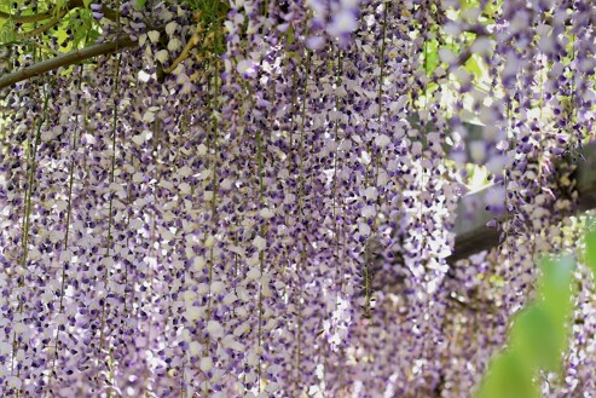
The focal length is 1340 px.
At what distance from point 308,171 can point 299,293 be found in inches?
13.3

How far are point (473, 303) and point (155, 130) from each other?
76.4 inches

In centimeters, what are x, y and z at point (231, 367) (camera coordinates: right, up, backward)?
(-15, -38, -302)

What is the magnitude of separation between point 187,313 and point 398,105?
2.14ft

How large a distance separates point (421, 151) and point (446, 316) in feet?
5.75

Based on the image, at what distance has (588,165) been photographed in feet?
11.8

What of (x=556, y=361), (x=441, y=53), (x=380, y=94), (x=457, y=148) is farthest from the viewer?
(x=441, y=53)

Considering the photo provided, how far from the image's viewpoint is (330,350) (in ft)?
13.7

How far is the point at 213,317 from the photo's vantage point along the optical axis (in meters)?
2.97

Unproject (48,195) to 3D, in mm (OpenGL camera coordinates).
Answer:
(-601, 9, -3200)

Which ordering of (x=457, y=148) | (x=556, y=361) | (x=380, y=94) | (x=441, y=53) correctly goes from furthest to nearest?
(x=441, y=53) > (x=380, y=94) > (x=457, y=148) > (x=556, y=361)

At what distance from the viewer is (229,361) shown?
3.01m

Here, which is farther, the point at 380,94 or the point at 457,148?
the point at 380,94

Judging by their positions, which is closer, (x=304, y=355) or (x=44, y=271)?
(x=44, y=271)

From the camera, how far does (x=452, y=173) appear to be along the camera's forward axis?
374 cm

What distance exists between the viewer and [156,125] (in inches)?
123

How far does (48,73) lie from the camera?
313 cm

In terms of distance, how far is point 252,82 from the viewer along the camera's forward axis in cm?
281

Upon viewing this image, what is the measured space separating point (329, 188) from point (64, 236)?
2.10 ft

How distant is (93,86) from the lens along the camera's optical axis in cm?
315

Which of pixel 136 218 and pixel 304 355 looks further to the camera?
pixel 304 355

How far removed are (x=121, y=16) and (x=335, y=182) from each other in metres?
0.61

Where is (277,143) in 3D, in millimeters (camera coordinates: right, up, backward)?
(-46, 124, -3002)
